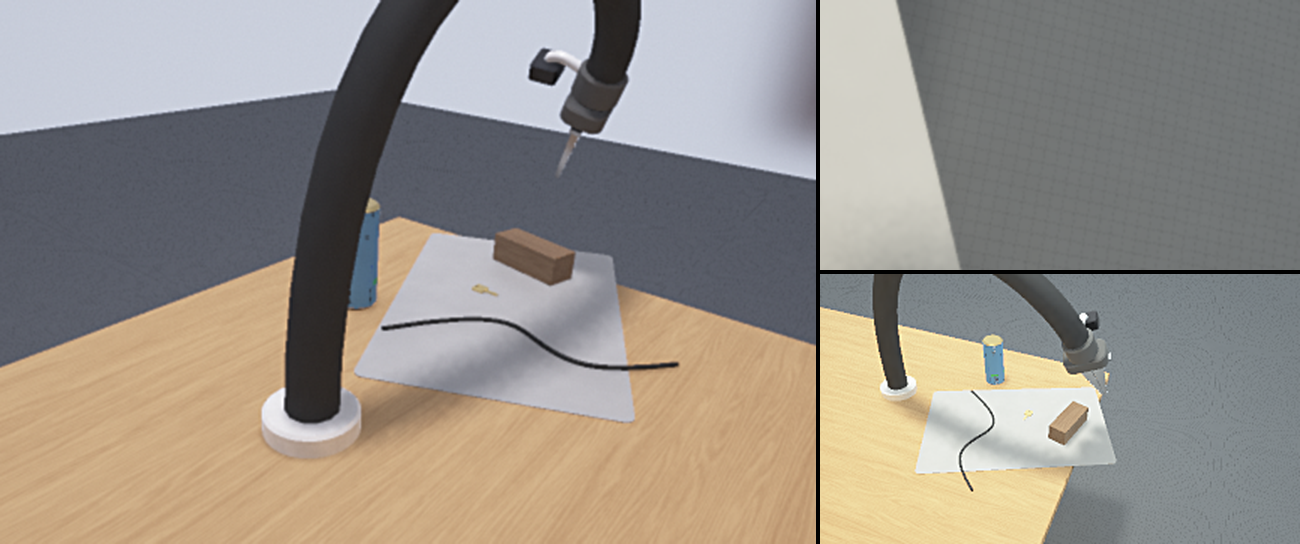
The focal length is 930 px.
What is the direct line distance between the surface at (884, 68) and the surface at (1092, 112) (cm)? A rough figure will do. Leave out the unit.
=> 85
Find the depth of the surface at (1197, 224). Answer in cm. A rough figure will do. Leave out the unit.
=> 115
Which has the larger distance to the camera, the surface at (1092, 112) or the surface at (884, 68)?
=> surface at (1092, 112)
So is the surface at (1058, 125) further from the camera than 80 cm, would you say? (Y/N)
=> Y
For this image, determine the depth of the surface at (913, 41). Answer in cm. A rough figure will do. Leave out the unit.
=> 105
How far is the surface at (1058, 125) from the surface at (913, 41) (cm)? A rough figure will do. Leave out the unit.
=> 20
